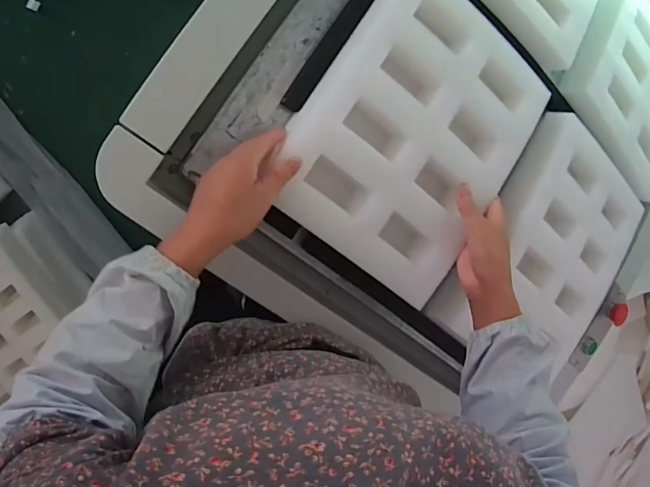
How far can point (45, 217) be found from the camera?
3.524ft

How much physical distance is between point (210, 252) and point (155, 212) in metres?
0.107

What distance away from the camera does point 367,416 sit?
24.9cm

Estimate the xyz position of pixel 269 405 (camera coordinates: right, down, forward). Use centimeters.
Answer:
(-2.6, 8.7, 24.9)

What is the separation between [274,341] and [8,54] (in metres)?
1.161

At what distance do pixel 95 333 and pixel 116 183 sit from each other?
17.1 centimetres

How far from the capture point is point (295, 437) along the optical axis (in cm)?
22.7

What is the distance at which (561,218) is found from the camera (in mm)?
578

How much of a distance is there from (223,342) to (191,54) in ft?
0.970

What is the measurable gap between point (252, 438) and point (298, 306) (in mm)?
322

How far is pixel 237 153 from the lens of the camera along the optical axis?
422 millimetres

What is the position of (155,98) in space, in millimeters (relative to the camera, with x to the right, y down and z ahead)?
(-167, -146, 448)

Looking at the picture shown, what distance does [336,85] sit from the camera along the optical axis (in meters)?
0.471

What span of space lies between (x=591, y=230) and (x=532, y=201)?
0.133 meters

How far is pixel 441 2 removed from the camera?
1.488 ft

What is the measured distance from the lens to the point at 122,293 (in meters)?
0.359

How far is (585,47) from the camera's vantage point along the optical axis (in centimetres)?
54.2

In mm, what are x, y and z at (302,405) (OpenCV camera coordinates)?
(-9, 87, 251)
